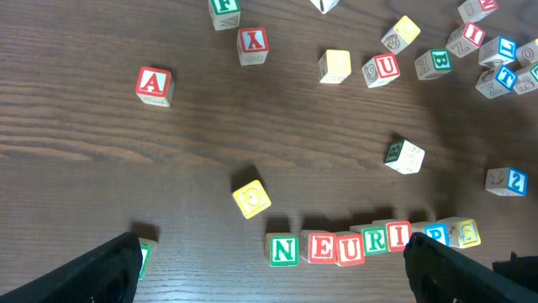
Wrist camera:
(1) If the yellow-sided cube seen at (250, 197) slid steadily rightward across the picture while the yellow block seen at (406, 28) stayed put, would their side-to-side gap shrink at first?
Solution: yes
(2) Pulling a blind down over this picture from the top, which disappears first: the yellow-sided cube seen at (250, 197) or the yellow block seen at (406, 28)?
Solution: the yellow block
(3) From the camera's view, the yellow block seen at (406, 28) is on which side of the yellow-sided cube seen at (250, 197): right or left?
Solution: right
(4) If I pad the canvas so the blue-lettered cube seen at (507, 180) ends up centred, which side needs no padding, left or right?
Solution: left
